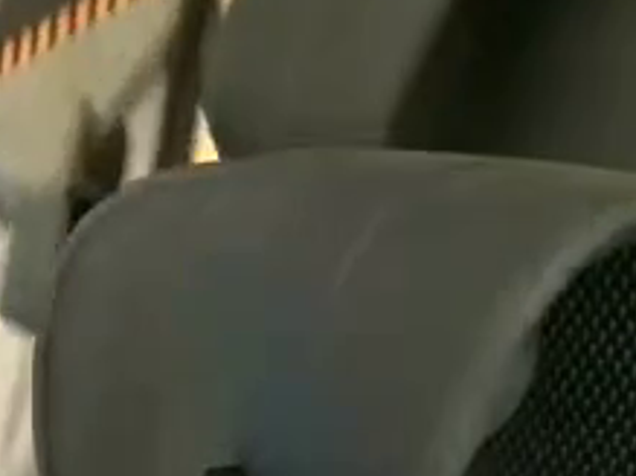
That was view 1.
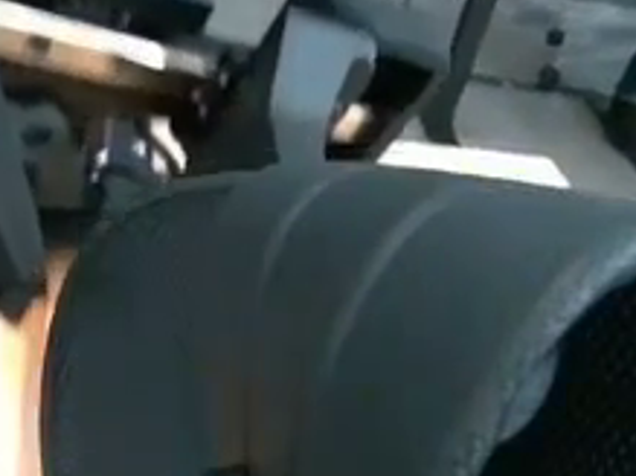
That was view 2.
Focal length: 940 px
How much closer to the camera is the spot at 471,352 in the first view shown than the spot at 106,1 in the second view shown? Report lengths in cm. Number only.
11.1
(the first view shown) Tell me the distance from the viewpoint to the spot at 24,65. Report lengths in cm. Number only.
212.4
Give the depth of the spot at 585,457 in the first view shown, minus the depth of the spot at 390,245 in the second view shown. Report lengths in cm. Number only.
2.5
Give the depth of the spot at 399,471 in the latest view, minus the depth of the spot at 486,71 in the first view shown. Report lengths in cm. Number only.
-18.7
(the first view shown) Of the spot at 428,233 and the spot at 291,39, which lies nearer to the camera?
spot at 428,233
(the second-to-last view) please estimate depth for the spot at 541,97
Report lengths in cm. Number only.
25.0
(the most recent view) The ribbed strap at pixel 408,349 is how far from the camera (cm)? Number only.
8.2
